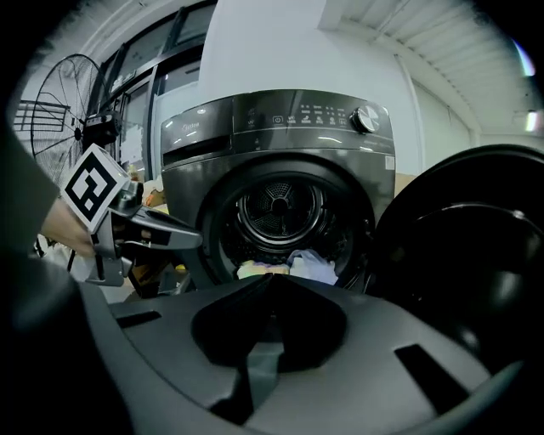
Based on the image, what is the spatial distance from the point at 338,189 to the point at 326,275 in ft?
0.835

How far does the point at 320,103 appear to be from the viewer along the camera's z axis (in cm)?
20.9

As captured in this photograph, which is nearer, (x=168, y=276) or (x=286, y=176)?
(x=286, y=176)

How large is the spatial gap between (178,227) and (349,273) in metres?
0.441

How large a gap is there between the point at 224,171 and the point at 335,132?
0.781 feet

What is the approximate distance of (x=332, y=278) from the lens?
0.346 meters

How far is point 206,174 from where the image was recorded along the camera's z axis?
9.61 inches

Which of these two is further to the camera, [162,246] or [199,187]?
[199,187]

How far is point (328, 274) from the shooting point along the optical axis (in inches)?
13.76

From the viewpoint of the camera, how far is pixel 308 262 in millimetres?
377

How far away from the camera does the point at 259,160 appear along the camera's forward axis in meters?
0.239

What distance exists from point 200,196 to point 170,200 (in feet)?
0.297

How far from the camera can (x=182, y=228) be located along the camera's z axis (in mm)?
159

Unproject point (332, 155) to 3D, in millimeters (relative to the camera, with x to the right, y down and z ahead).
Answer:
(116, -115, 235)

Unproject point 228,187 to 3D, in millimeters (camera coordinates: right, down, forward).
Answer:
(-99, -52, 259)

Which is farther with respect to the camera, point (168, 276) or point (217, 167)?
point (168, 276)

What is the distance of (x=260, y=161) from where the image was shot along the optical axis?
241mm

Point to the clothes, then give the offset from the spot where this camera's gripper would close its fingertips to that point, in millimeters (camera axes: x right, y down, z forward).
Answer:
(297, 265), offset (78, 114, 274)
